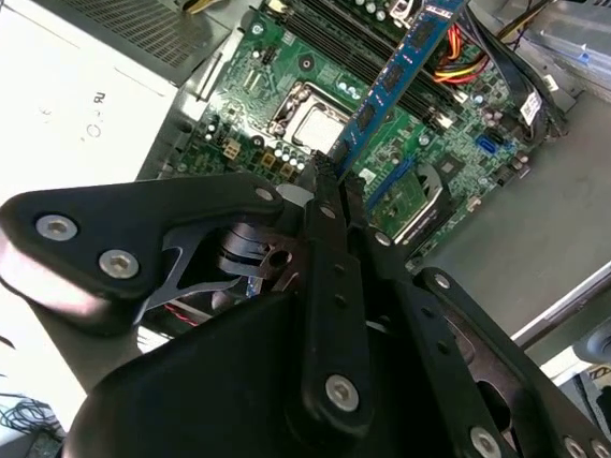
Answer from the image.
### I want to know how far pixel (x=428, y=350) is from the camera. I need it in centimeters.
The camera is 8.2 cm from pixel (x=428, y=350).

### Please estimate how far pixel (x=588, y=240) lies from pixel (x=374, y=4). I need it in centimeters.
Straight line: 20.7 cm.

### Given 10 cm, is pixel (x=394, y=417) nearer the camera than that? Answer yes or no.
Yes.

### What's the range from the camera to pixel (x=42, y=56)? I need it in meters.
Pixel (x=42, y=56) sits about 0.178 m away.

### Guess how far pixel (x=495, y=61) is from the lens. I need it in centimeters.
Around 24.1 cm.

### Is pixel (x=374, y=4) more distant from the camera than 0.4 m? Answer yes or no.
No.

